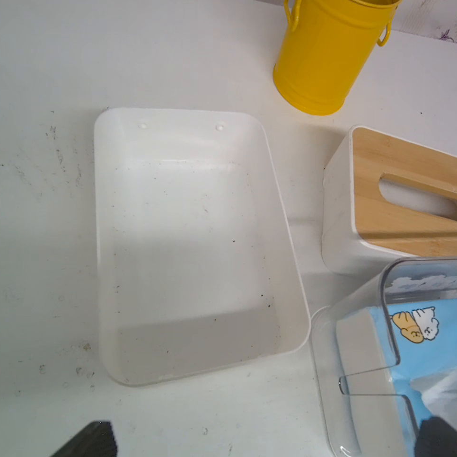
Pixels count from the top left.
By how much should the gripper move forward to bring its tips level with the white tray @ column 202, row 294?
About 15.0 centimetres.
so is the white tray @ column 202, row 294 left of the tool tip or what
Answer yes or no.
yes
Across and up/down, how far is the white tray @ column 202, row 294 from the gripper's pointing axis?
5.2 centimetres to the left, 5.3 centimetres down.
